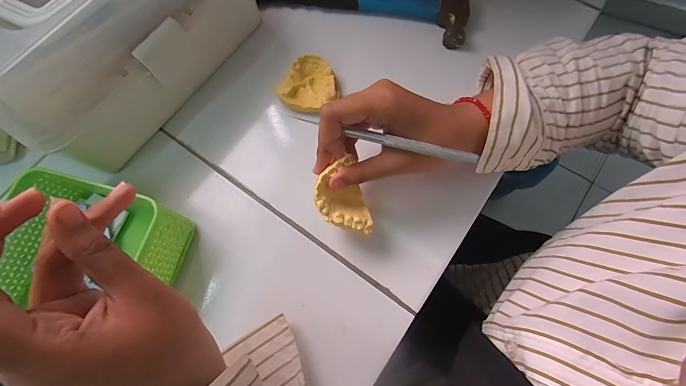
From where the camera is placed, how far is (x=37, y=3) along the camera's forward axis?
24.3cm

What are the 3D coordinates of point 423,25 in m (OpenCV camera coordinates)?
(0.093, -0.192, 0.367)

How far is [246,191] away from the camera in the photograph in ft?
1.04

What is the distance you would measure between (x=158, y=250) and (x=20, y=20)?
0.649 ft

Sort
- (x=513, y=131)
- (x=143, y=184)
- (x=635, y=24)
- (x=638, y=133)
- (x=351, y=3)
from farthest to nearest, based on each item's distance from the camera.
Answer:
1. (x=635, y=24)
2. (x=351, y=3)
3. (x=143, y=184)
4. (x=638, y=133)
5. (x=513, y=131)

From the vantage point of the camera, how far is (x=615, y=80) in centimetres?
25.8

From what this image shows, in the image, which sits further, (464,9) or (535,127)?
(464,9)

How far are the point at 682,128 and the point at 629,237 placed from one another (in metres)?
0.10

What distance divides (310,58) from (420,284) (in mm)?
252

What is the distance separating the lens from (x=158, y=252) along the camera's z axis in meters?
0.26

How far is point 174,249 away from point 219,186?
0.241 feet

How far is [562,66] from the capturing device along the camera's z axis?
264 mm

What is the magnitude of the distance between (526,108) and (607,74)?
8.4cm

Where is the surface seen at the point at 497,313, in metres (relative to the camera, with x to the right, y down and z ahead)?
(0.127, 0.099, 0.262)

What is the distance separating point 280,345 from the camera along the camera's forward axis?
0.26m

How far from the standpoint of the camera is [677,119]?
0.760 feet

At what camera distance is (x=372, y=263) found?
28.9cm

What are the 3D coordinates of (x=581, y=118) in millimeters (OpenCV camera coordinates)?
(196, -61, 261)

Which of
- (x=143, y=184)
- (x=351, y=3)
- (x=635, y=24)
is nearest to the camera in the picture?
(x=143, y=184)

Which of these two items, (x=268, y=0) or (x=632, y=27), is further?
(x=632, y=27)

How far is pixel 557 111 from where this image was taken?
0.25 meters

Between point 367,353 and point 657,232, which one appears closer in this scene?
point 657,232

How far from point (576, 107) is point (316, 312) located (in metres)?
0.28
